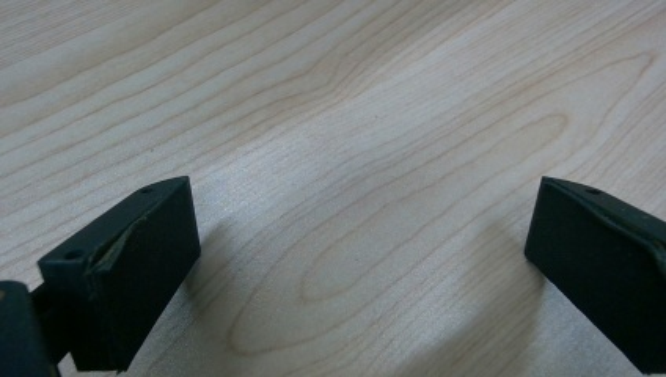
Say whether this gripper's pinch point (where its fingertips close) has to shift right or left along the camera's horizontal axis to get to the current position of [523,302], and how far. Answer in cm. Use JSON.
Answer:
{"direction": "right", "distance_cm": 3.0}

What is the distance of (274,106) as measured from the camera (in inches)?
3.46

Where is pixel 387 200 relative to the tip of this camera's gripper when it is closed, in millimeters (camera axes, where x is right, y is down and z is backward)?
(2, 1, 33)

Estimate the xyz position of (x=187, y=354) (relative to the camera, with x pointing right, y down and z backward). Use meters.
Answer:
(-0.028, 0.032, -0.066)

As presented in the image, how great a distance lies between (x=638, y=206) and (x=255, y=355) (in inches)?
3.62

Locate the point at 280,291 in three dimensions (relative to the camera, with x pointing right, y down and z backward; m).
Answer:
(-0.011, 0.021, -0.071)

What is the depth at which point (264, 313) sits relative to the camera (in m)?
0.07

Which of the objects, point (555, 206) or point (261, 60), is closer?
point (555, 206)

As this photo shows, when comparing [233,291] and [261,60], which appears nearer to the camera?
[233,291]

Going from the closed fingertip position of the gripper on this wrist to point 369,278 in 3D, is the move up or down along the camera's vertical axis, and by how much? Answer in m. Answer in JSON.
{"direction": "down", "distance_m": 0.017}

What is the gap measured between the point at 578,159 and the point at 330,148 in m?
0.06

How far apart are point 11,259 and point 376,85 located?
0.303 ft

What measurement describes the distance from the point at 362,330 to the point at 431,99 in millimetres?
59

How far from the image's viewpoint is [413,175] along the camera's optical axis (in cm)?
8.1

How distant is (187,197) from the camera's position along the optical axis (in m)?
0.07

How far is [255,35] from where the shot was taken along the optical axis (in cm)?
9.7

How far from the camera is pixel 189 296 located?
70mm

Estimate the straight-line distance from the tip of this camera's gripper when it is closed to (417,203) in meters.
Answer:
0.04

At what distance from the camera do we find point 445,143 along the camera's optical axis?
8.4cm

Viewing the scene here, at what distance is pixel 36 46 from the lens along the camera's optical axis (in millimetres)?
95

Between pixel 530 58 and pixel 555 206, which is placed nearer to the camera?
pixel 555 206

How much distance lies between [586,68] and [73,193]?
0.447 ft

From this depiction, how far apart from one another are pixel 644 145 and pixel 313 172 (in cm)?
8.4

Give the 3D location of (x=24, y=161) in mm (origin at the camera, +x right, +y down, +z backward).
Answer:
(-74, -7, -81)

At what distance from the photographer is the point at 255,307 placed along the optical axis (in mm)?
69
